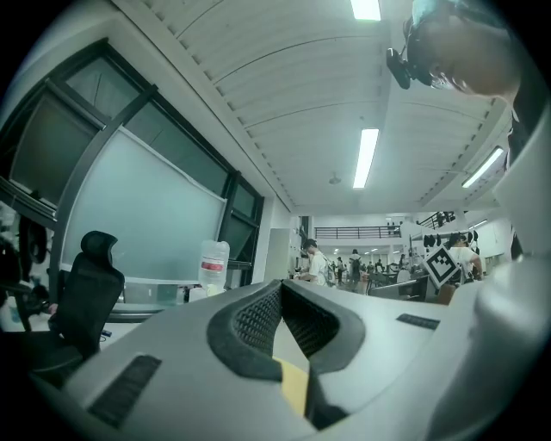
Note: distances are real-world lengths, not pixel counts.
point column 376, row 133 → point column 275, row 214 length - 225cm
point column 294, row 264 → point column 354, row 107 length - 263cm
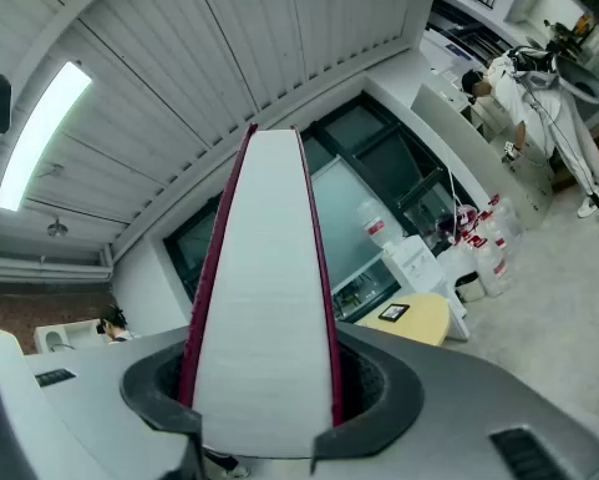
point column 407, row 163 → point column 310, row 52 length - 177cm
point column 126, row 258 → point column 223, row 67 length - 262cm
